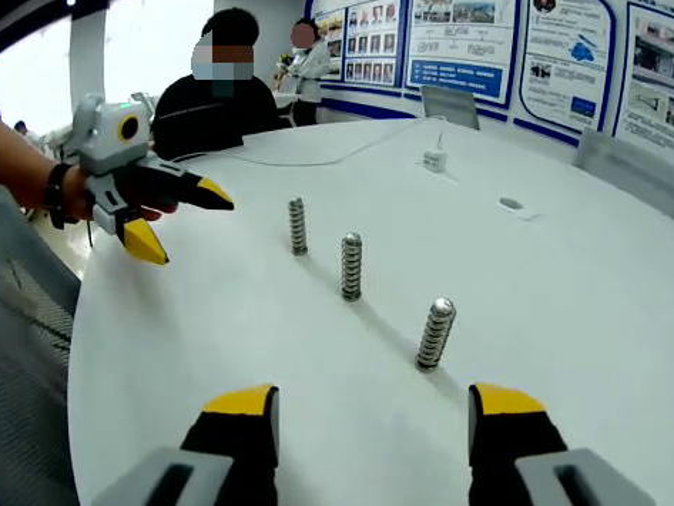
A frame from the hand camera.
Q: Give me the range from the camera to pixel 395,290. Tell me briefly.
A: Maybe 25.8 cm.
Q: Is pixel 516,137 less than 80 cm away from where the picture was taken? Write 1 for yes and 0 for no.
A: 0
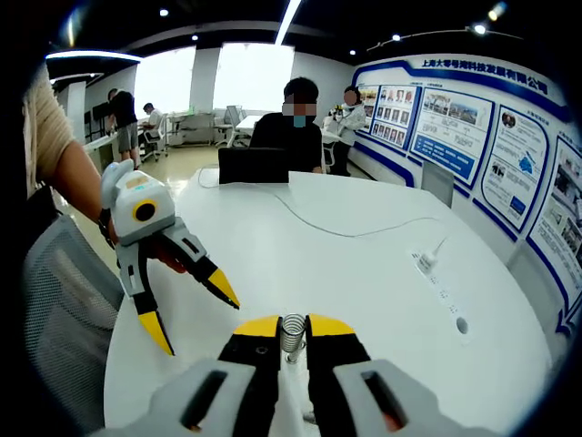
Q: Give me the range from the camera to pixel 238,292. Tell me briefly.
A: Maybe 26.6 cm.
Q: Is pixel 260,329 less than 4 cm away from where the picture was taken? Write 1 for yes and 0 for no.
A: 0
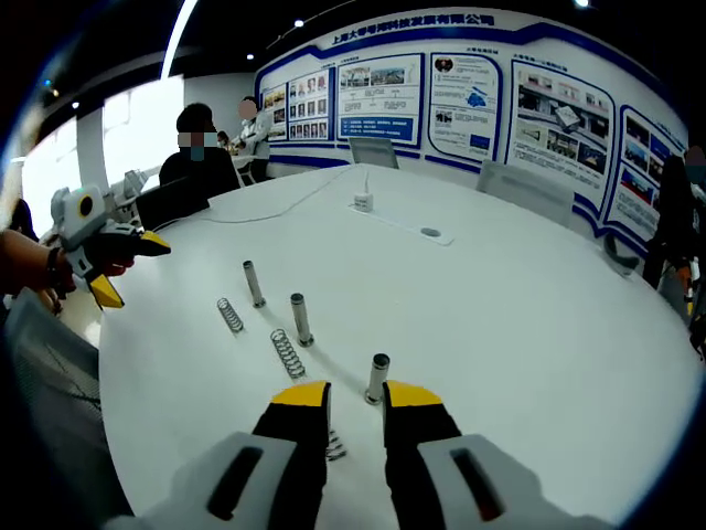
Q: Give me the range from the camera to pixel 285,113. Tell me briefly.
A: Maybe 307.6 cm.
Q: Is pixel 502,362 less than 10 cm away from where the picture was taken? Write 1 for yes and 0 for no.
A: 0
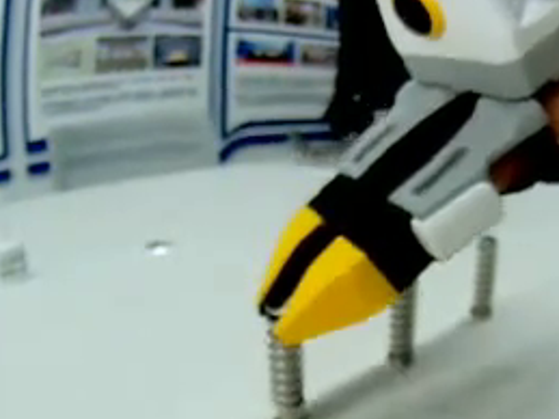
Q: Give me the range from the camera to pixel 285,357. Tell me briefly.
A: Maybe 18.7 cm.
Q: Is pixel 443,219 less than 9 cm away from where the picture was taken? Write 1 for yes and 0 for no.
A: 0
